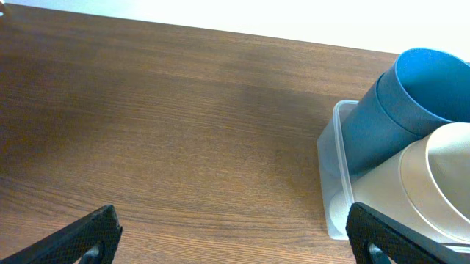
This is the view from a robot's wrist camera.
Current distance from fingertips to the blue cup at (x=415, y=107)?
0.206 meters

